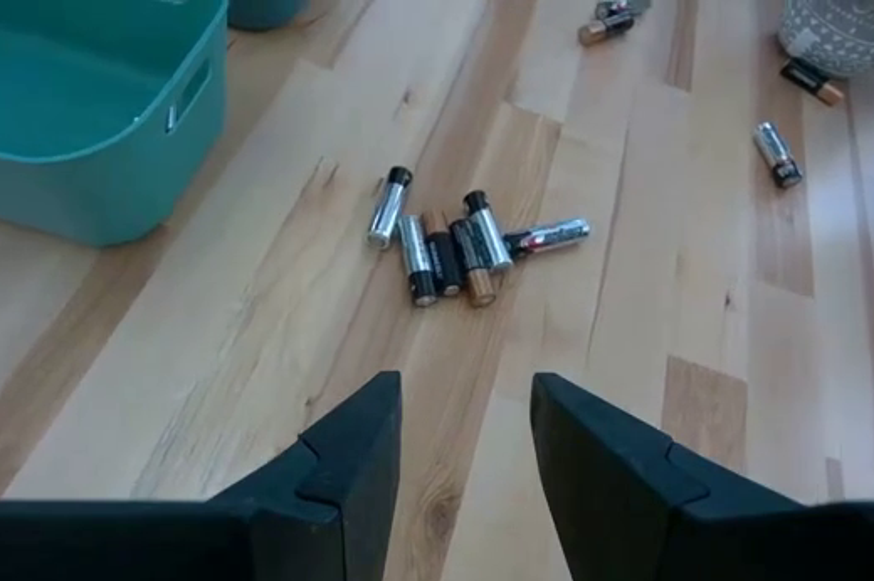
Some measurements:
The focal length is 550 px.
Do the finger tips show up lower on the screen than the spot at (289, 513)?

No.

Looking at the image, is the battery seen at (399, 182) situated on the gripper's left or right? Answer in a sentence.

From the hand's current position, the battery seen at (399, 182) is to the left.

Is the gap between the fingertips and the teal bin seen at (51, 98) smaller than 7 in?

No

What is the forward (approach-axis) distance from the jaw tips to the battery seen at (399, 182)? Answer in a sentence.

Only counting the approach direction, the battery seen at (399, 182) is forward of the fingertip plane by 0.210 m.

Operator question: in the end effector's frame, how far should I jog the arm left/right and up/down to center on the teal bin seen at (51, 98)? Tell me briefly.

Move 0.217 m left and 0.063 m up.

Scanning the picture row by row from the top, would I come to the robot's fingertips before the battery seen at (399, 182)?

No.

